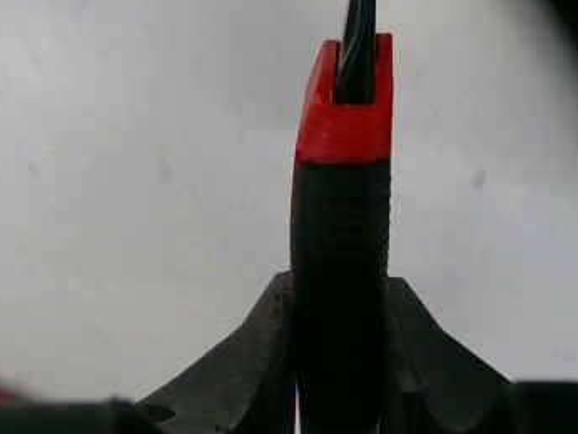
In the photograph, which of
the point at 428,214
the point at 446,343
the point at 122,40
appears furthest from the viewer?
the point at 428,214

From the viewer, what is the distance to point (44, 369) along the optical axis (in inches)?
10.38

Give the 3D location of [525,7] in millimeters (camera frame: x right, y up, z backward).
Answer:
(74, 66, -197)

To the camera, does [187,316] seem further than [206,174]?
Yes

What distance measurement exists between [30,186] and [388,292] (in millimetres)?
152

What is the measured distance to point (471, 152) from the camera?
0.218 metres

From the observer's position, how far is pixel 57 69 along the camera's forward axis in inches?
8.41

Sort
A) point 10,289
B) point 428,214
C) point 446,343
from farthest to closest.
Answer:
point 10,289 > point 428,214 > point 446,343

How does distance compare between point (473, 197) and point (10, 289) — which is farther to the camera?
point (10, 289)

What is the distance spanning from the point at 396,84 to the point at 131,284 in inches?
4.72

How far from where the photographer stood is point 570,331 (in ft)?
0.809

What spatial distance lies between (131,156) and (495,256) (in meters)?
0.133

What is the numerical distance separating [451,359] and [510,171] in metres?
0.142

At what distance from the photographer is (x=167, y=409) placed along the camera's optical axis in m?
0.076

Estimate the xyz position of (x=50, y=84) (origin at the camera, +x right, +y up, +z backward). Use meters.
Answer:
(-0.076, 0.043, -0.216)

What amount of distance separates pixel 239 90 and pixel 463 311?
116 mm

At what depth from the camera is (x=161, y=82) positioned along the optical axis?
214 mm

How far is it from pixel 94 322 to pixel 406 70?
0.484 feet

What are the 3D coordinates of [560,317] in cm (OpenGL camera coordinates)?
(10.3, -3.9, -24.4)

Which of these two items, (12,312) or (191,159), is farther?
(12,312)

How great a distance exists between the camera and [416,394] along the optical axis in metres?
0.080

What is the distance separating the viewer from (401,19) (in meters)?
0.201

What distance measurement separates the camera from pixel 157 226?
235 mm
